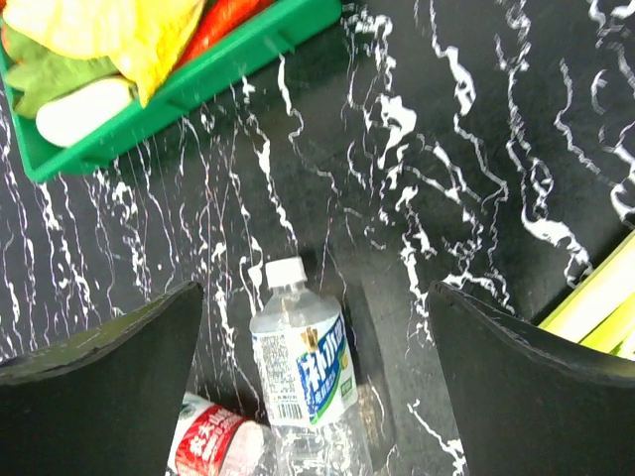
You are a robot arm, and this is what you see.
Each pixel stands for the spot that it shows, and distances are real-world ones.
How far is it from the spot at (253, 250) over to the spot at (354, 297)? About 10.8 centimetres
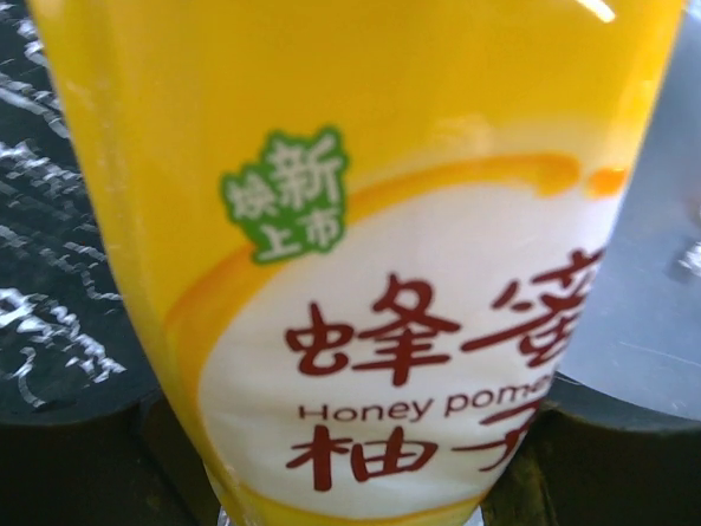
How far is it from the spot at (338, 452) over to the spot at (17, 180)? About 32.1 centimetres
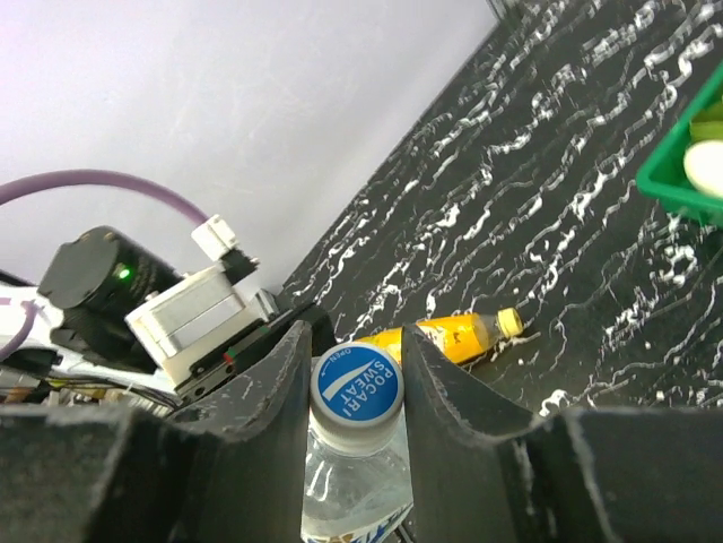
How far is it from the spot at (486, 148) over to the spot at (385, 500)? About 61.9 centimetres
